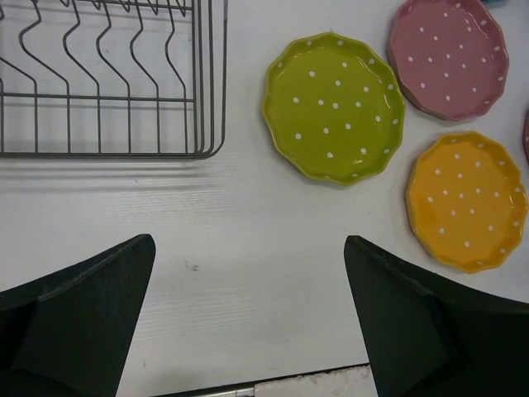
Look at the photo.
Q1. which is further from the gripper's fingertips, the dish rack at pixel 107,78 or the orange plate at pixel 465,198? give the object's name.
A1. the orange plate

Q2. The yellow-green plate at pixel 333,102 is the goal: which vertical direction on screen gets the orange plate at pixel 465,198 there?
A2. up

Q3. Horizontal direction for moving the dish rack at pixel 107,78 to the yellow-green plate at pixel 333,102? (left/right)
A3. right

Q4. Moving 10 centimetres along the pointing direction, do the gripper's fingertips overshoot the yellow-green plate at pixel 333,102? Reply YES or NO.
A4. NO

